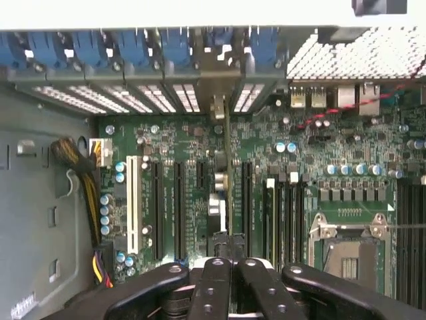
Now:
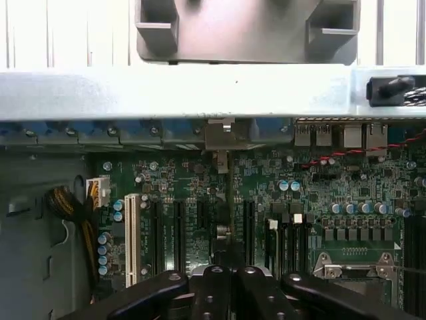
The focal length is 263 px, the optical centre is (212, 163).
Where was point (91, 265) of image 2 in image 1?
[94, 223]
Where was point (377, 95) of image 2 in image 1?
[361, 5]
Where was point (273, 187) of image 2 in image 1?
[271, 150]
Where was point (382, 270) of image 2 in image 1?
[376, 230]
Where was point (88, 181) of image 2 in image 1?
[91, 140]
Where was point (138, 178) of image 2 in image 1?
[139, 140]
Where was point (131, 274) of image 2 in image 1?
[133, 233]
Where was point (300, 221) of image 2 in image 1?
[296, 181]
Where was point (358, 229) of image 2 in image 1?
[352, 190]
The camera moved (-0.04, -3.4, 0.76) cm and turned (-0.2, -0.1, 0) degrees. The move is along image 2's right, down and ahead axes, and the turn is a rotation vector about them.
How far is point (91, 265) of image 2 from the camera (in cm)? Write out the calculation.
Same point in image 1: (94, 223)
Lens distortion: small
Without the rotation = (94, 223) rotated by (0.2, 0.1, 0) degrees = (95, 222)
Shift in y = 222 − 265 = -43 px
Pixels from centre = 222 − 163 = 59 px
Depth = (focal length × move down − pixels from centre × move ahead) / shift = (263 × (-3.4) − 59 × 0.76) / (-43) = (-894.2 − 44.84) / (-43) = -939.04 / (-43) = 21.8 cm
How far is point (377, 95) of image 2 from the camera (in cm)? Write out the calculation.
Same point in image 1: (361, 5)
Lens distortion: small
Without the rotation = (361, 5) rotated by (0.2, 0.1, 0) degrees = (362, 4)
Shift in y = 4 − 95 = -91 px
Pixels from centre = 4 − 163 = -159 px
Depth = (focal length × move down − pixels from centre × move ahead) / shift = (263 × (-3.4) − (-159) × 0.76) / (-91) = (-894.2 − (-120.84)) / (-91) = -773.36 / (-91) = 8.5 cm
